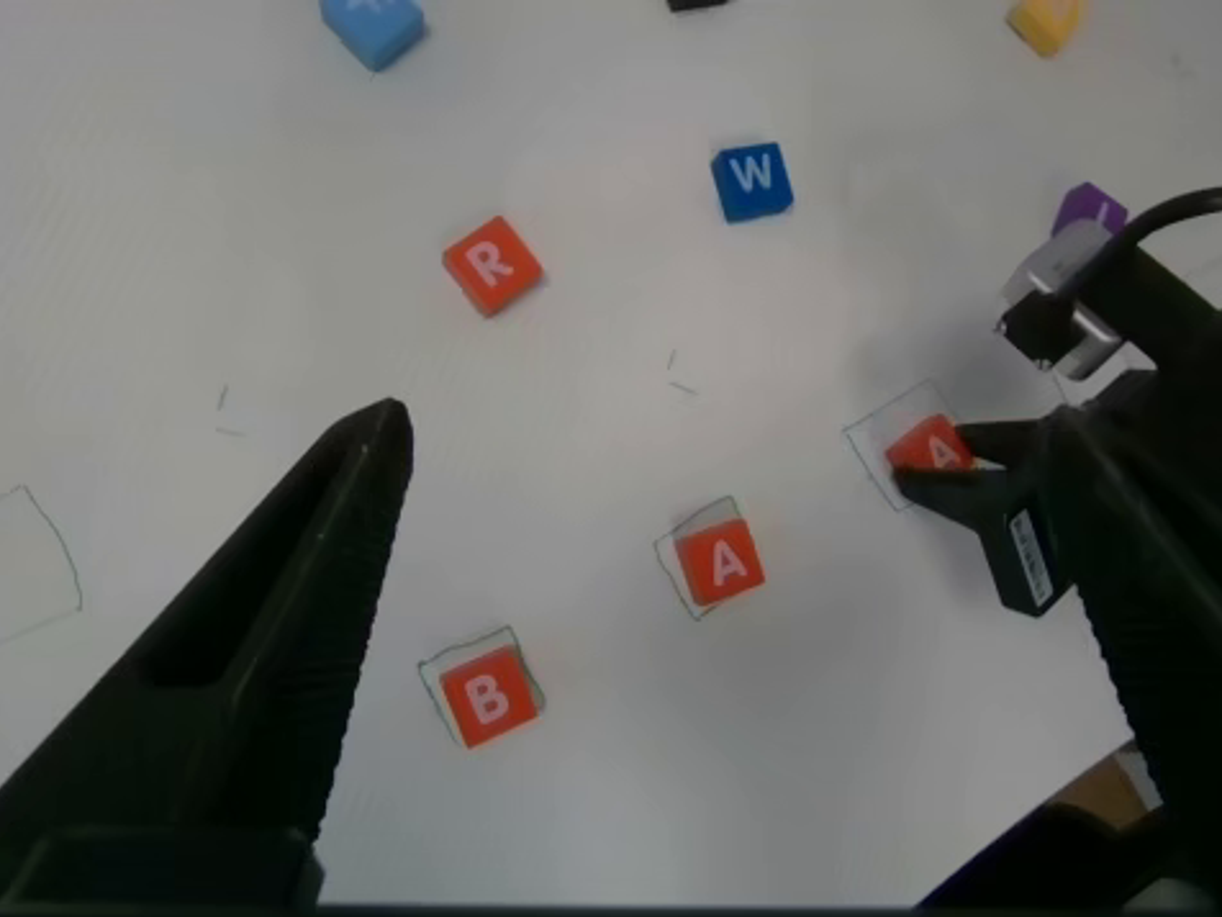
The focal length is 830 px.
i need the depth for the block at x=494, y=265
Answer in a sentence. Seen from the camera, the block at x=494, y=265 lies at a depth of 33.9 cm.
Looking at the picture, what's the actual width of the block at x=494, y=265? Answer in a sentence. A gripper closing on the block at x=494, y=265 needs an opening of about 3.1 cm.
